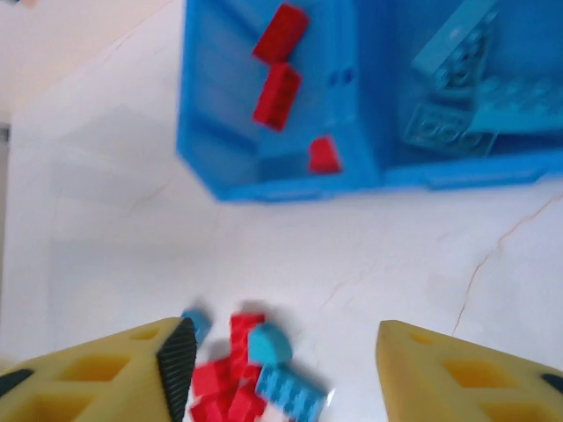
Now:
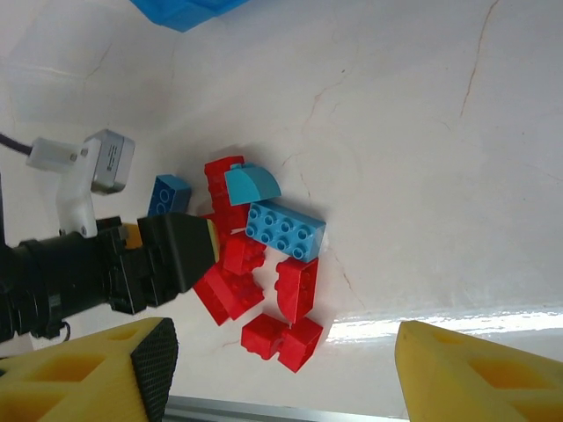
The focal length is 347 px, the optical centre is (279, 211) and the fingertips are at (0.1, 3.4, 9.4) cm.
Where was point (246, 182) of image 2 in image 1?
[265, 344]
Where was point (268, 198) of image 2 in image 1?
[281, 361]
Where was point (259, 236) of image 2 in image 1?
[268, 395]
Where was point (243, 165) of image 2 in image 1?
[263, 326]
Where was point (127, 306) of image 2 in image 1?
out of view
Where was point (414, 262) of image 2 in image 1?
out of view
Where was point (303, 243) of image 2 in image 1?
[307, 412]
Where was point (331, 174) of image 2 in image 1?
[339, 352]
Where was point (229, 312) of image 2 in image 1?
out of view
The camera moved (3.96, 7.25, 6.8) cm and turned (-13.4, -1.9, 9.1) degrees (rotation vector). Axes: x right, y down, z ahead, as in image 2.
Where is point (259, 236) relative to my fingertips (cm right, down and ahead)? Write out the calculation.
Match in image 1: (268, 395)
Lens distortion: small
With the camera's turn undone = (268, 395) rotated by (13.4, 1.9, -9.1) degrees = (301, 300)
Shift in y = 300 - 236 = 64 px
Pixels from centre = 300 - 211 = 89 px
Depth = (focal length * move down - pixels from centre * move ahead) / shift = (347 * 7.25 - 89 * 6.8) / 64 = (2515.75 - 605.2) / 64 = 1910.55 / 64 = 29.9 cm
Right of the camera = (x - centre x) * depth / focal length = (259 - 279) * 29.9 / 347 = -1.7 cm
Down from the camera = (y - centre y) * depth / focal length = (236 - 211) * 29.9 / 347 = 2.2 cm
Offset = (right, down, depth) - fingertips = (-1.7, 2.2, 29.9) - (0.1, 3.4, 9.4) = (-1.8, -1.2, 20.5) cm
Is that point where the fingertips would close? no
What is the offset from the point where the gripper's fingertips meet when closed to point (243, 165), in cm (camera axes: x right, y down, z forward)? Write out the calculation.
Match in image 1: (263, 326)
Lens distortion: small
With the camera's turn undone = (263, 326) rotated by (13.4, 1.9, -9.1) degrees = (286, 241)
Shift in y = 241 - 165 = 76 px
Pixels from centre = 241 - 211 = 30 px
Depth = (focal length * move down - pixels from centre * move ahead) / shift = (347 * 7.25 - 30 * 6.8) / 76 = (2515.75 - 204) / 76 = 2311.75 / 76 = 30.4 cm
Right of the camera = (x - centre x) * depth / focal length = (243 - 279) * 30.4 / 347 = -3.2 cm
Down from the camera = (y - centre y) * depth / focal length = (165 - 211) * 30.4 / 347 = -4.0 cm
Offset = (right, down, depth) - fingertips = (-3.2, -4.0, 30.4) - (0.1, 3.4, 9.4) = (-3.3, -7.4, 21.0) cm
Is that point where the fingertips would close? no
